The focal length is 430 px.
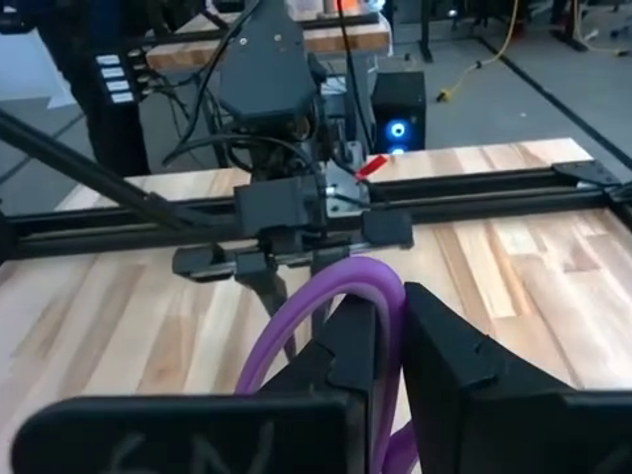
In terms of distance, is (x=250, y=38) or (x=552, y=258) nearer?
(x=250, y=38)

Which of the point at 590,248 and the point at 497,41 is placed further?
the point at 497,41

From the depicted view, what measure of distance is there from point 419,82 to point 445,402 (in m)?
2.061

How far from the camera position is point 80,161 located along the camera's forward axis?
0.476 m

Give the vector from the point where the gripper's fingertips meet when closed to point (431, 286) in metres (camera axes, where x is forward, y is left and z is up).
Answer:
(0.306, -0.094, -0.030)

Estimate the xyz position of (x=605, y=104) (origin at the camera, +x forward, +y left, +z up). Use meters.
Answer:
(2.555, -1.832, 0.840)

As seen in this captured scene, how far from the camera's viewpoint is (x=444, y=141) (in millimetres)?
2433

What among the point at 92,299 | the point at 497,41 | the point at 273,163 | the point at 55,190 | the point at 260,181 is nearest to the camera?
the point at 260,181

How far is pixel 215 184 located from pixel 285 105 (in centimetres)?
37.4

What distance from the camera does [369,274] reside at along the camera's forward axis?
95 mm

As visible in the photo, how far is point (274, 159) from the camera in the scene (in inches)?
12.17

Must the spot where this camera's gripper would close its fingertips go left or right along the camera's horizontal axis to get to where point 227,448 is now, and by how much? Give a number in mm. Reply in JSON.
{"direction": "left", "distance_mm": 27}

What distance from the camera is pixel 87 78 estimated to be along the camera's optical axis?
61.86 inches

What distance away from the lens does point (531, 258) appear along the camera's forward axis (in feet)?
1.387

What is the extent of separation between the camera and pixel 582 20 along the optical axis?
3733 millimetres

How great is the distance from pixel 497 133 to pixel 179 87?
5.829 ft

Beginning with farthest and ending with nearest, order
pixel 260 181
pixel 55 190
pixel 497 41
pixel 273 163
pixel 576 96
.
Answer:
pixel 497 41 → pixel 576 96 → pixel 55 190 → pixel 273 163 → pixel 260 181

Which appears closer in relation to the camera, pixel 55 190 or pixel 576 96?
pixel 55 190

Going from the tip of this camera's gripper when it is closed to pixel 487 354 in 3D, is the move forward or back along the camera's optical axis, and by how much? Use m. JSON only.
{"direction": "back", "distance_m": 0.040}

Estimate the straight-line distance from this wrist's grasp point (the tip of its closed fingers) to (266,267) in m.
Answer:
0.224

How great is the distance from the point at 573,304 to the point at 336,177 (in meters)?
0.307

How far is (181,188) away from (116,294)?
0.681 feet

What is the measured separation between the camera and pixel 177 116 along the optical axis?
5.676 ft

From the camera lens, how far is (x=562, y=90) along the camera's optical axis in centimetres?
283.3

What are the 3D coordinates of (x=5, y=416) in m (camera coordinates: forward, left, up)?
(0.365, 0.248, -0.144)

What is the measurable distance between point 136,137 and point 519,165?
61.51 inches

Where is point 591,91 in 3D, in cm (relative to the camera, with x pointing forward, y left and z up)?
(275.0, -187.6, 99.1)
